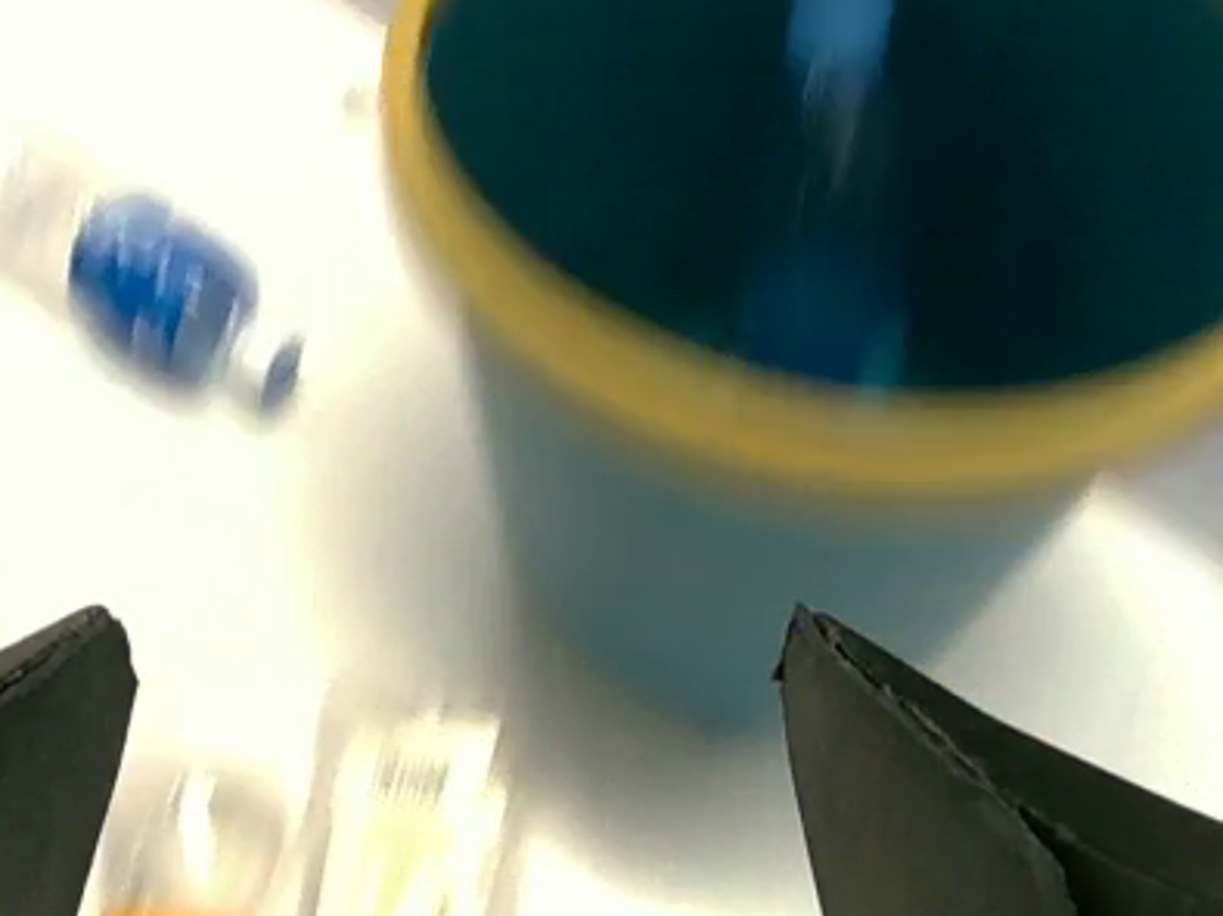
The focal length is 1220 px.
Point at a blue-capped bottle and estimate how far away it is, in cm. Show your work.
Position in the image: (138, 268)
Edges: (94, 329), (173, 210)
Size in the image = √((173 − 94)² + (329 − 210)²) = 143 px
Physical size ≈ 7.0 cm
Distance from the camera = focal length × physical size / size in the image = 1220 × 7.0 / 143 = 59.7 cm
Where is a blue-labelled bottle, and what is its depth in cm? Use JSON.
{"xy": [821, 312], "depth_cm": 48.6}
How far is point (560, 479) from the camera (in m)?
0.350
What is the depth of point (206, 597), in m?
0.549
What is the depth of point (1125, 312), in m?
0.390
